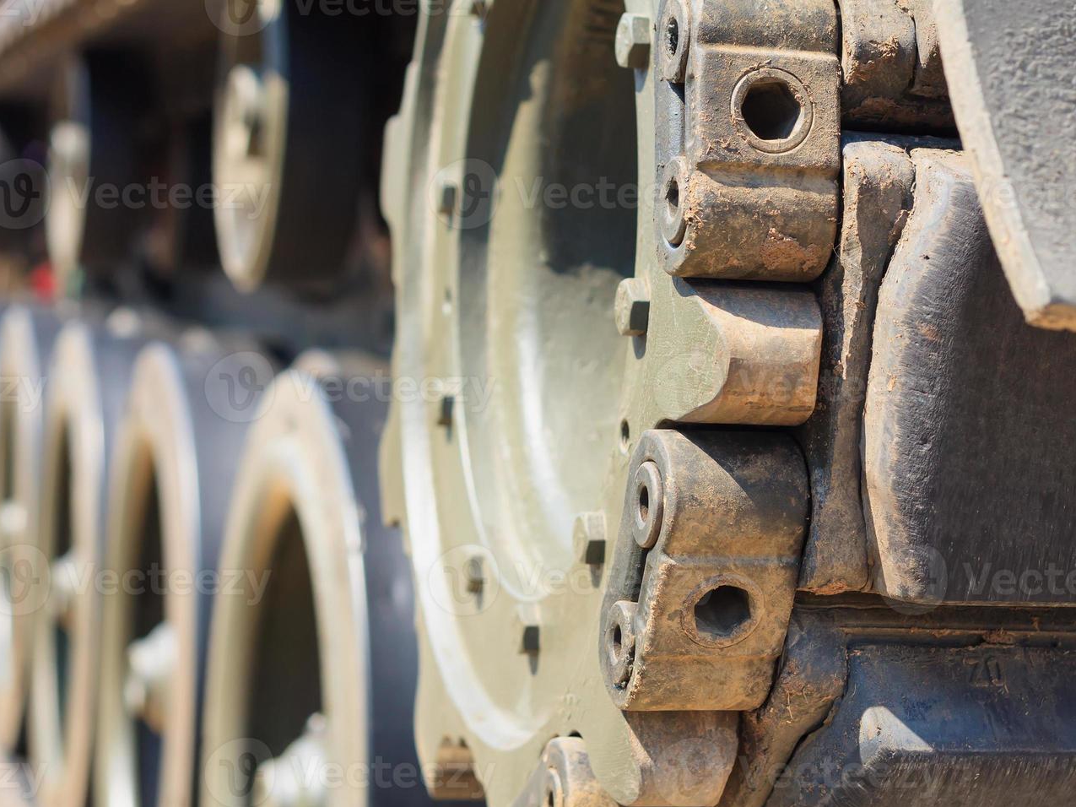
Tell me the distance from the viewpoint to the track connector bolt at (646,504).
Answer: Approx. 0.975 m
